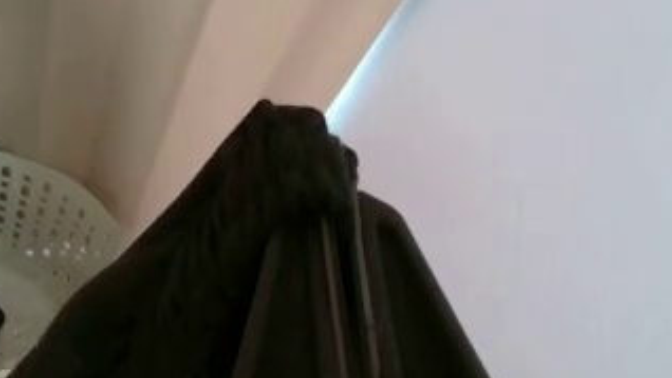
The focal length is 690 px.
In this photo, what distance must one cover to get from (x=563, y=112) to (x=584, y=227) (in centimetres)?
11.0

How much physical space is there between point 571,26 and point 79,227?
32.22 inches

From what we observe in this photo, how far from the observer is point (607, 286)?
1.999ft

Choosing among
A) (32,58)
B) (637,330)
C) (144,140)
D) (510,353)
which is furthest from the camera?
(144,140)

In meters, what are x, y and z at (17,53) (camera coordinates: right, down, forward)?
(-0.408, -0.173, 0.866)

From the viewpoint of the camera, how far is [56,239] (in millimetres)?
1174

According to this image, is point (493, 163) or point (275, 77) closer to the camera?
point (493, 163)

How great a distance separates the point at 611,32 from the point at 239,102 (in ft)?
1.726

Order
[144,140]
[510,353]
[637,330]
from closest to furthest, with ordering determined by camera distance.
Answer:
[637,330] < [510,353] < [144,140]

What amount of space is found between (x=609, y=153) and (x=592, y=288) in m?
0.119

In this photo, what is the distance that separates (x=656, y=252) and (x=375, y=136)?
0.453m

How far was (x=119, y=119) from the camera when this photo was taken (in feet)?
3.304

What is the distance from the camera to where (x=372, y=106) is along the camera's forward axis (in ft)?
3.169

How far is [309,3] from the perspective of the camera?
88.9 centimetres

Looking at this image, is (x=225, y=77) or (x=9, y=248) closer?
(x=225, y=77)

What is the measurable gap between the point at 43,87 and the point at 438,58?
0.527 meters

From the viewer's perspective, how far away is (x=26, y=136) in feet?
3.329

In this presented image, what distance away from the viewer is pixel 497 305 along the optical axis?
725mm

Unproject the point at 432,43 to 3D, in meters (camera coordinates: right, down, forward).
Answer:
(0.113, -0.175, 0.857)

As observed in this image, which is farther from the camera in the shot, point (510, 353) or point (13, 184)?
point (13, 184)

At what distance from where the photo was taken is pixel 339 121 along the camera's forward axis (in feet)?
3.325

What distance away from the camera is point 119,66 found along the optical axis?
918 millimetres

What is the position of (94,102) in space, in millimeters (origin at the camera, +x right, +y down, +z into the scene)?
(-346, -124, 969)
